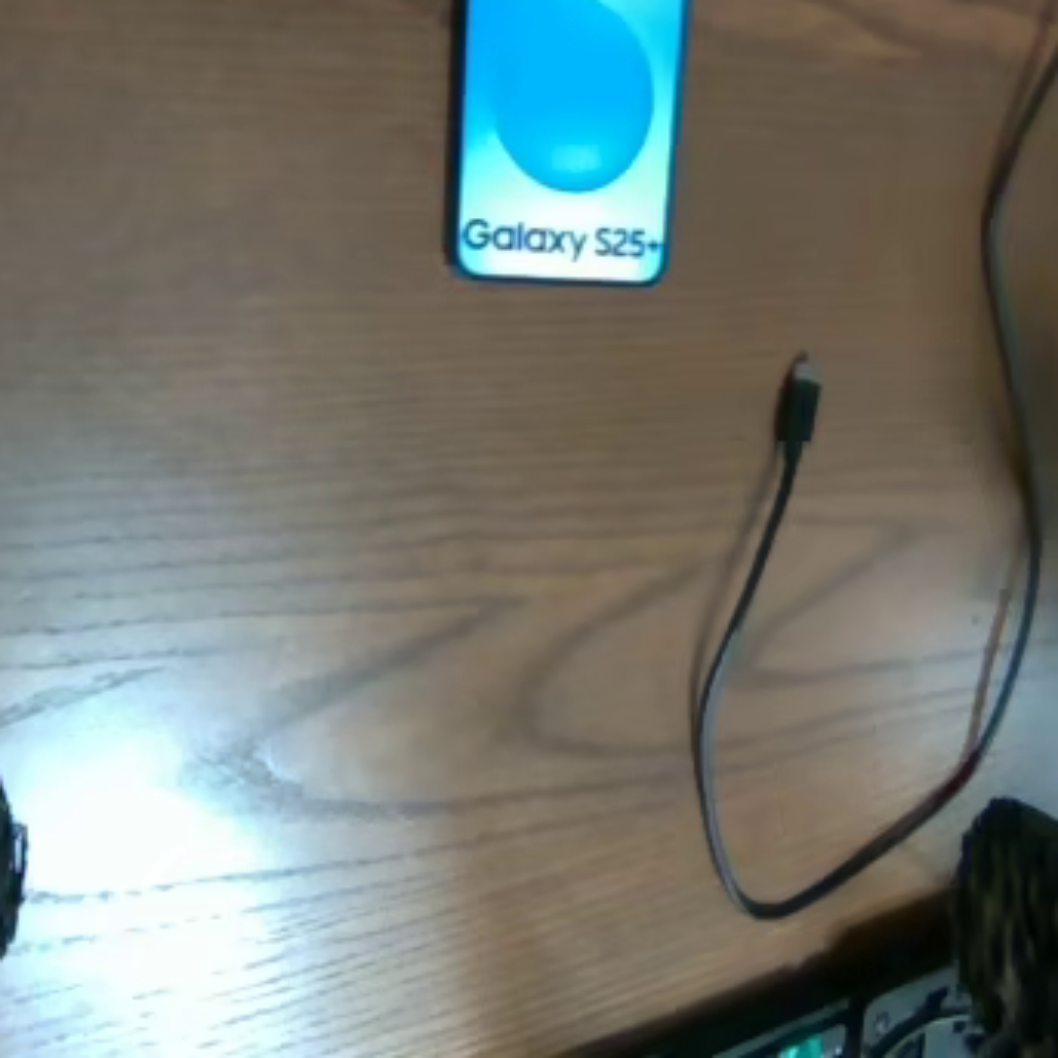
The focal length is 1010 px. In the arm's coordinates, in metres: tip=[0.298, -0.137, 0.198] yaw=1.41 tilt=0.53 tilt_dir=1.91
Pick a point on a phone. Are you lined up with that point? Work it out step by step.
Phone: pixel (569, 109)
Going straight down, the gripper lands at: (135, 481)
Gap right in the picture ≈ 0.127 m
Gap up in the picture ≈ 0.106 m
Picture right, in the arm's axes = (cos(yaw), sin(yaw)) = (cos(1.41), sin(1.41)) = (0.160, 0.987)
Picture up, in the arm's axes = (-sin(yaw), cos(yaw)) = (-0.987, 0.160)
Move = gap right × picture right + gap up × picture up = 0.127 × (0.160, 0.987) + 0.106 × (-0.987, 0.160) = (-0.084, 0.142) m
New position = tip + move = (0.298, -0.137) + (-0.084, 0.142) = (0.214, 0.005) m
Distance to move = √((-0.084)² + 0.142²) = 0.165 m
Lined up (within 0.02 m)? 0.165 ≥ 0.02, so no
